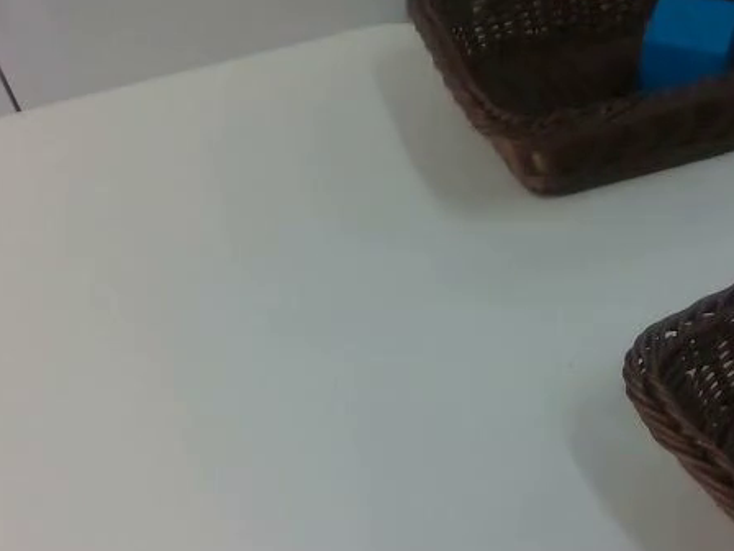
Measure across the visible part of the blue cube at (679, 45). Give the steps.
Physical size: about 5.3 cm
Edges: (643, 39), (733, 54)
Size in pixels = sqrt((733 - 643)^2 + (54 - 39)^2) = 91 px
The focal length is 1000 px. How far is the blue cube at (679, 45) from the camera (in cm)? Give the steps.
Depth = focal length * physical size / size in pixels = 1000 * 5.3 / 91 = 58.2 cm
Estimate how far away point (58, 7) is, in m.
0.664
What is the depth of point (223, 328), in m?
0.557
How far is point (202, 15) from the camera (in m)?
0.699
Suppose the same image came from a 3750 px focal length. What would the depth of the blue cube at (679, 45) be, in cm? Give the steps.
Depth = focal length * physical size / size in pixels = 3750 * 5.3 / 91 = 218.4 cm
